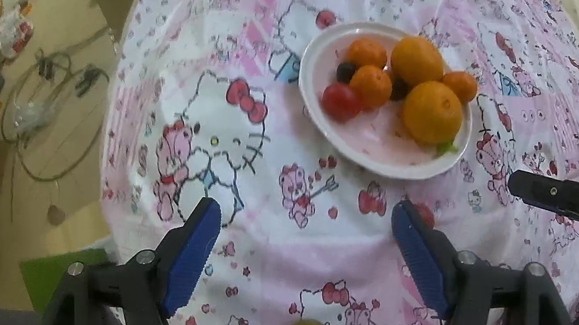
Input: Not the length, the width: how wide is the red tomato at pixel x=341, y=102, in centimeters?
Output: 3.8 cm
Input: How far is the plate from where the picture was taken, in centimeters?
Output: 26.0 cm
